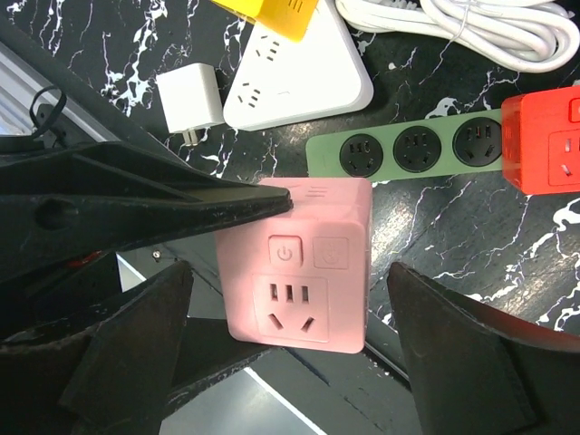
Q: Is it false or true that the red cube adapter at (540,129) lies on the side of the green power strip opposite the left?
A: true
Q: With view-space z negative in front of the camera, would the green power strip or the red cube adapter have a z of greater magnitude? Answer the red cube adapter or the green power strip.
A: the green power strip
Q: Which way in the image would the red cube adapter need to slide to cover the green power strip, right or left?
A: left
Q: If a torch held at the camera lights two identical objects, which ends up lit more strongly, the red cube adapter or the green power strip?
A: the red cube adapter
